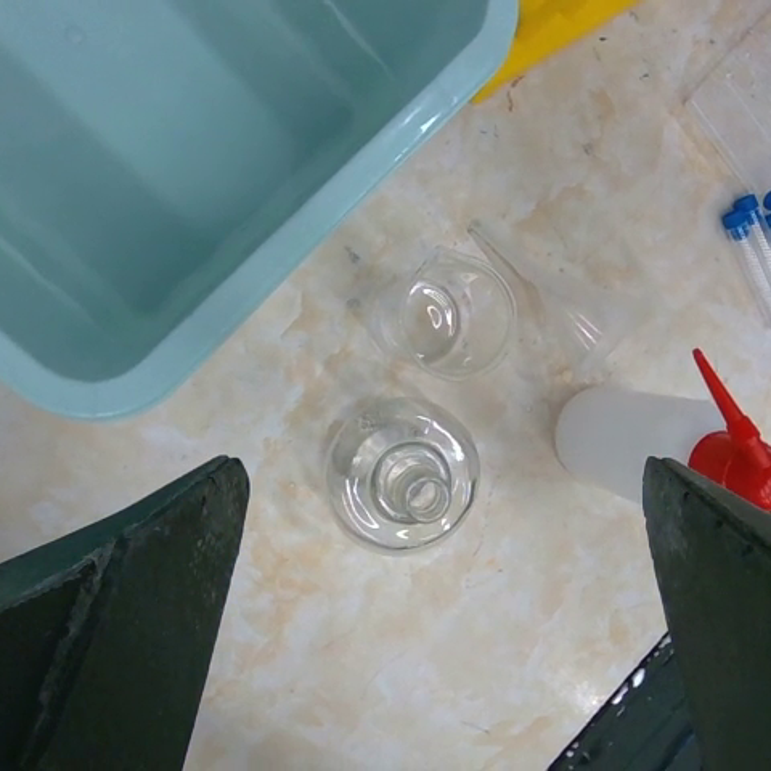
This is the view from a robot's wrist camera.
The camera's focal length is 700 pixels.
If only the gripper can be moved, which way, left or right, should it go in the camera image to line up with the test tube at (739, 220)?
right

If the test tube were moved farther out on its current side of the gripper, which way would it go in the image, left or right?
right

